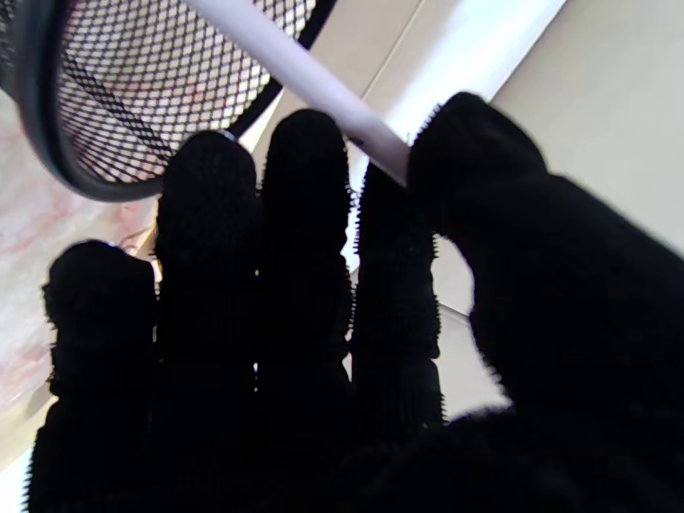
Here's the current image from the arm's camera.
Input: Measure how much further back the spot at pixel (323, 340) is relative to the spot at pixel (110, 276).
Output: 2.3 cm
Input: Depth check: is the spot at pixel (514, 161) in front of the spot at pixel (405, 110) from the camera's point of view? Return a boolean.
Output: true
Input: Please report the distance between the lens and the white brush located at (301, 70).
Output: 8.7 cm
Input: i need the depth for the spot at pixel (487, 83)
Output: 27.5 cm
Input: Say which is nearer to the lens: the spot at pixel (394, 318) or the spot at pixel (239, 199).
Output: the spot at pixel (239, 199)
